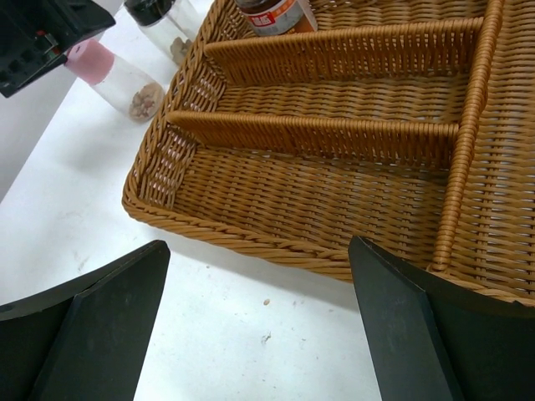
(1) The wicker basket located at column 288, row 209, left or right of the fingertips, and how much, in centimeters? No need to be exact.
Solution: 2 centimeters right.
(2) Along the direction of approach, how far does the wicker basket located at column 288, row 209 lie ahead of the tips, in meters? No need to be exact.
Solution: About 0.10 meters.
